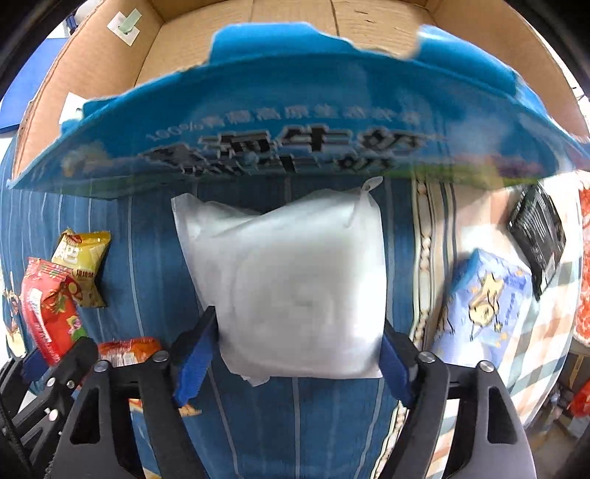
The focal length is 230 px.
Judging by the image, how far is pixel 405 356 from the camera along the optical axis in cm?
7.1

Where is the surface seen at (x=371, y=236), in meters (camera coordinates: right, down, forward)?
(0.031, -0.006, 0.088)

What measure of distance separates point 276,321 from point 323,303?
2.2cm

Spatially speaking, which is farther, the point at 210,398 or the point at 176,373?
the point at 210,398

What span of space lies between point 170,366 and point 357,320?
73 millimetres

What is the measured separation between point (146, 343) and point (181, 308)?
46 millimetres

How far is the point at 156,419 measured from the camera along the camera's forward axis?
3.8cm

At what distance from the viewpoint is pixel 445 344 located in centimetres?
11.5

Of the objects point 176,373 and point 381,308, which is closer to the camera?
point 176,373

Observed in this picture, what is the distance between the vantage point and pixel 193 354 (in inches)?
2.82

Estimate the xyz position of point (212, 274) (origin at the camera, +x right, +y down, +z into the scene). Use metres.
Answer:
(-0.039, 0.011, 0.099)

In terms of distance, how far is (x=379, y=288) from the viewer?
0.089 m

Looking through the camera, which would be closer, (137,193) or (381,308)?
(381,308)

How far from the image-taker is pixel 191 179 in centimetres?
12.6

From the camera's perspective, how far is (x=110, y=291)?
140 millimetres

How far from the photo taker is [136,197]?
0.135 meters

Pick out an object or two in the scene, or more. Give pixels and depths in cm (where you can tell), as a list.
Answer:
- black pack [538, 235]
- open cardboard box [295, 122]
- orange packet [129, 349]: 12.6 cm
- yellow snack packet [85, 265]
- blue-and-white printed pack [486, 299]

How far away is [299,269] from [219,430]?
0.570 feet
